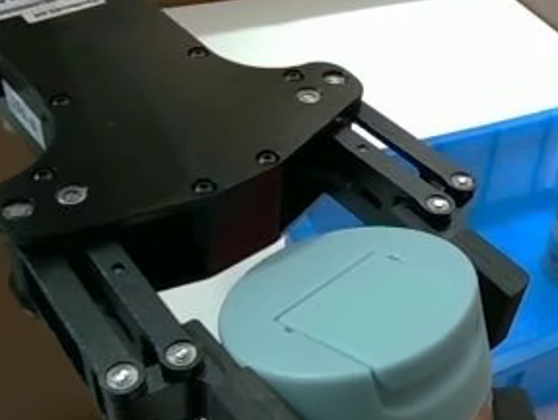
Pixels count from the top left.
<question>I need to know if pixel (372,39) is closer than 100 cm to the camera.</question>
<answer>Yes.</answer>
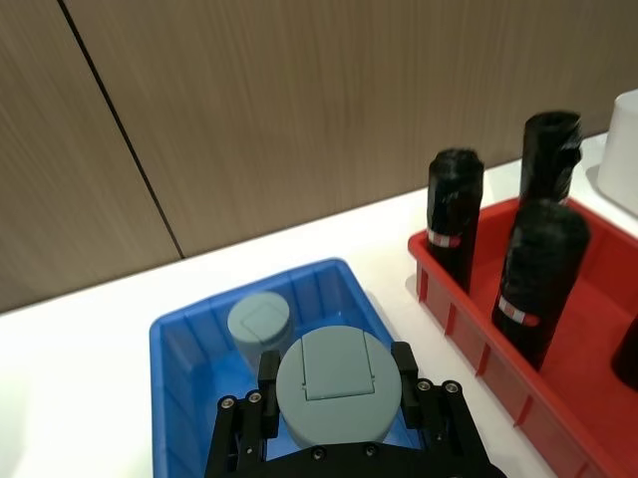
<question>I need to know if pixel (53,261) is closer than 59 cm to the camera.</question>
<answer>Yes.</answer>
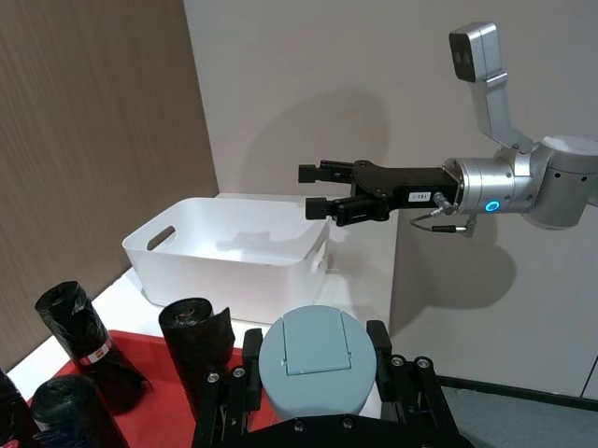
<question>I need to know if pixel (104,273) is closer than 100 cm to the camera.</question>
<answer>Yes.</answer>
